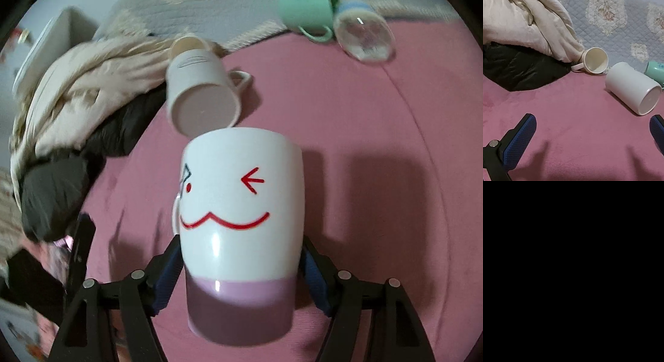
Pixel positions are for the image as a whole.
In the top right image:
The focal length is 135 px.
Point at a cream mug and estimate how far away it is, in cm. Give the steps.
Location: (594, 61)
Opposite edges: (588, 72), (592, 47)
Size in the image = √((592 − 588)² + (72 − 47)²) = 25 px
Real size ≈ 7.9 cm
Depth = focal length × real size ÷ size in the image = 135 × 7.9 ÷ 25 = 42.7 cm
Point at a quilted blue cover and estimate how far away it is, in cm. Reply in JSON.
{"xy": [636, 17], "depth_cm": 56.9}
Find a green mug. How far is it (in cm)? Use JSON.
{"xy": [657, 69], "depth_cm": 43.0}
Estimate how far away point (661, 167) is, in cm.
13.5
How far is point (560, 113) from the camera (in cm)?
22.1
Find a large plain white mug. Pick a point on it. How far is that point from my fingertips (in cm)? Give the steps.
Where the fingertips would meet: at (591, 110), depth ≈ 13.1 cm
Large plain white mug: at (632, 88), depth ≈ 25.3 cm
Ahead = object depth − fingertip depth = 25.3 − 13.1 = 12.2 cm
Right of the fingertips ≈ 8.0 cm
Down from the fingertips ≈ -1.0 cm
Distance = √(ahead² + right² + down²) = √(12.2² + 8.0² + (-1.0)²) = 14.6 cm
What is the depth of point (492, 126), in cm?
15.9
